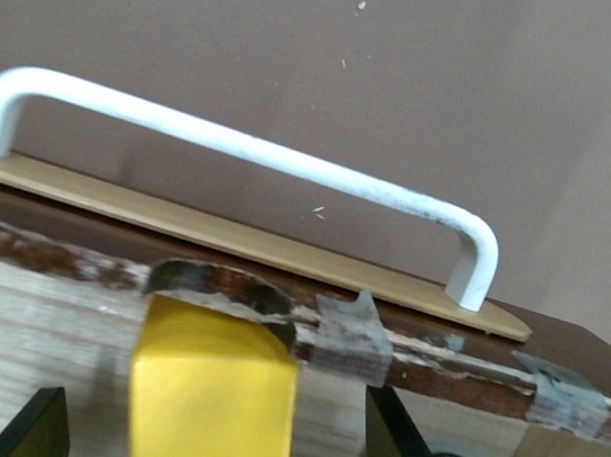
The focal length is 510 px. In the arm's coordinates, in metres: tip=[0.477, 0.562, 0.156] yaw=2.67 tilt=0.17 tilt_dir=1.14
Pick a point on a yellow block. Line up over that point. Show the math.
Yellow block: at (213, 400)
Spot straight below the gripper: (217, 394)
Error right in the image ≈ 0.001 m
Error up in the image ≈ 0.021 m
Image right, in the arm's axes = (cos(yaw), sin(yaw)) = (cos(2.67), sin(2.67)) = (-0.891, 0.454)
Image up, in the arm's axes = (-sin(yaw), cos(yaw)) = (-0.454, -0.891)
Move = error right × image right + error up × image up = 0.001 × (-0.891, 0.454) + 0.021 × (-0.454, -0.891) = (-0.010, -0.018) m
Goal = tip + move = (0.477, 0.562) + (-0.010, -0.018) = (0.467, 0.544) m
Distance to move = √((-0.010)² + (-0.018)²) = 0.021 m
Already lined up (within 0.02 m)? 0.021 ≥ 0.02, so no
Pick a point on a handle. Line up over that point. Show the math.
Handle: at (236, 149)
Spot straight below the gripper: (217, 394)
Error right in the image ≈ 0.007 m
Error up in the image ≈ 0.079 m
Image right, in the arm's axes = (cos(yaw), sin(yaw)) = (cos(2.67), sin(2.67)) = (-0.891, 0.454)
Image up, in the arm's axes = (-sin(yaw), cos(yaw)) = (-0.454, -0.891)
Move = error right × image right + error up × image up = 0.007 × (-0.891, 0.454) + 0.079 × (-0.454, -0.891) = (-0.042, -0.067) m
Goal = tip + move = (0.477, 0.562) + (-0.042, -0.067) = (0.435, 0.495) m
Distance to move = √((-0.042)² + (-0.067)²) = 0.079 m
Already lined up (within 0.02 m)? 0.079 ≥ 0.02, so no
